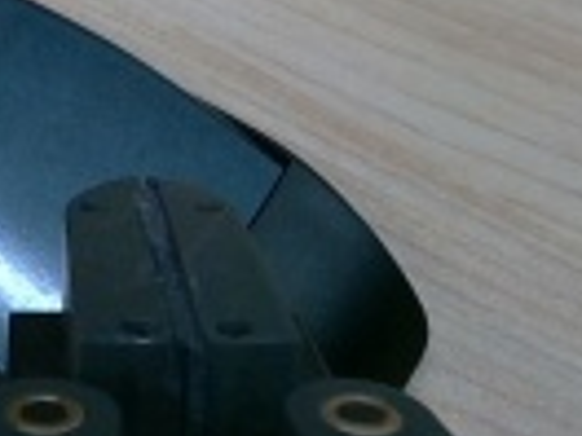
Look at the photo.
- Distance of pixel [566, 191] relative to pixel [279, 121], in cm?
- 4.0 centimeters.
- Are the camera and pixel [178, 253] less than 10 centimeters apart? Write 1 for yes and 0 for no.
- 1
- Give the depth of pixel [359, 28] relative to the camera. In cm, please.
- 15.4 centimeters.
